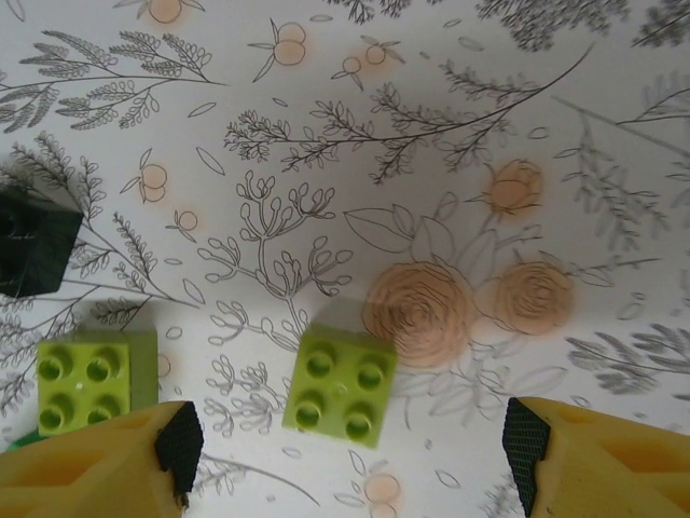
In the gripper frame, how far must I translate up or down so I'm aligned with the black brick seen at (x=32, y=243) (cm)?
up: 1.9 centimetres
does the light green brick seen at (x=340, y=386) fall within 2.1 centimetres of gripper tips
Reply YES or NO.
NO
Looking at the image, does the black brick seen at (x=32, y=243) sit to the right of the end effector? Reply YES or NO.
NO
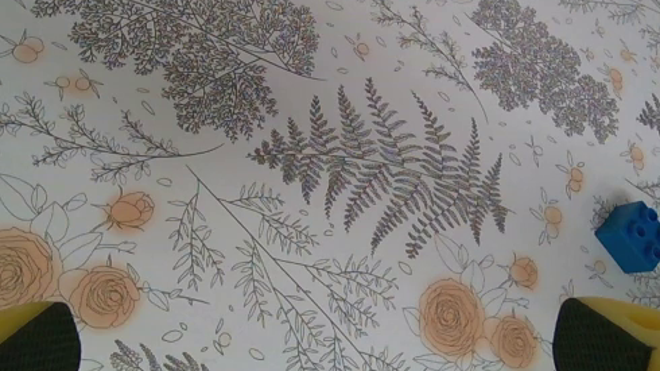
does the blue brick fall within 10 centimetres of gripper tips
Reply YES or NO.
NO
